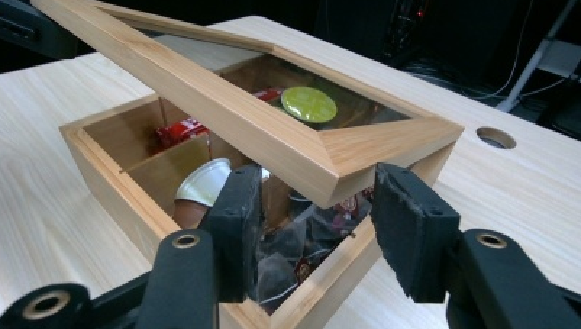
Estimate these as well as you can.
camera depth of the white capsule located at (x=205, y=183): 24.0 centimeters
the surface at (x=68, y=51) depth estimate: 19.5 centimeters
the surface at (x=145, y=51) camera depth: 16.3 centimeters
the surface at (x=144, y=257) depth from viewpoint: 24.5 centimeters
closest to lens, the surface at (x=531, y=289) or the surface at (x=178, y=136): the surface at (x=531, y=289)
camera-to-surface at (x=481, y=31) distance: 158.9 centimeters
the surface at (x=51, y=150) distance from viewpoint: 32.7 centimeters
